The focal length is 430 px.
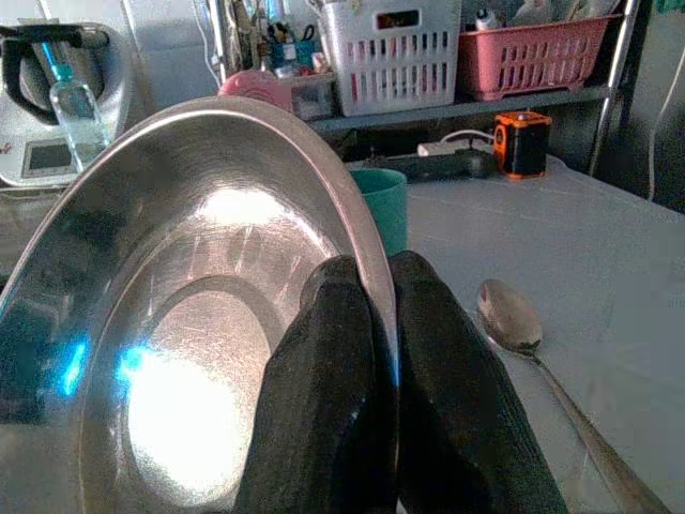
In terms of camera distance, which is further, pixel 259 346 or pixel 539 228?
pixel 539 228

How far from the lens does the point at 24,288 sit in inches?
6.06

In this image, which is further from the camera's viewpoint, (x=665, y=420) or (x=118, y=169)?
(x=665, y=420)

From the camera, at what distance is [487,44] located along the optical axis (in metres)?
0.77

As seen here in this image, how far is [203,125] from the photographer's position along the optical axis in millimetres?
127

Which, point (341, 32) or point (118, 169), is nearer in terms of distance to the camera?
point (118, 169)

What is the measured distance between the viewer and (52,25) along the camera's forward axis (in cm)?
84.0

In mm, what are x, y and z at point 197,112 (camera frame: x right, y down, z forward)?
(-42, -40, 123)

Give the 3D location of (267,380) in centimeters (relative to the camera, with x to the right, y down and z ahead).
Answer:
(-1.2, 1.9, 6.4)

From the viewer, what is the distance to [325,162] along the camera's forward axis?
0.309 ft

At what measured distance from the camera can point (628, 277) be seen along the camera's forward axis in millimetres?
370

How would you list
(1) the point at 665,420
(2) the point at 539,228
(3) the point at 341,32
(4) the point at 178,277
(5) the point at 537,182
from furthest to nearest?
(3) the point at 341,32 → (5) the point at 537,182 → (2) the point at 539,228 → (1) the point at 665,420 → (4) the point at 178,277

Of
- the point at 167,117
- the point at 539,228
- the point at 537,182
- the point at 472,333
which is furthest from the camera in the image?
the point at 537,182

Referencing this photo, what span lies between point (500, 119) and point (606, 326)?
0.43 meters

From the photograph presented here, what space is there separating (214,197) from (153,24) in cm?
111.0

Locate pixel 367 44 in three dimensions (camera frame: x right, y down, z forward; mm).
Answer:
(39, -366, 753)

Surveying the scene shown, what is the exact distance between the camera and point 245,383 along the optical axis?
128 mm

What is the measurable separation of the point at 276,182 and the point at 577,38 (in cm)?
86.0

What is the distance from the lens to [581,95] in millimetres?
809

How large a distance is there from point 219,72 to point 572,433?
0.78 m

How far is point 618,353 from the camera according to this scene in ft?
0.94

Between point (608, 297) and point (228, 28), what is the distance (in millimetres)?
720

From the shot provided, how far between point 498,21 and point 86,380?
83.0 centimetres
